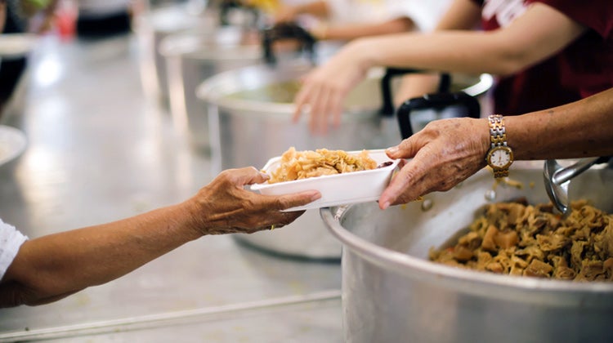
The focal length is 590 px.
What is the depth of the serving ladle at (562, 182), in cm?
102.6
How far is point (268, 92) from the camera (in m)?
1.905
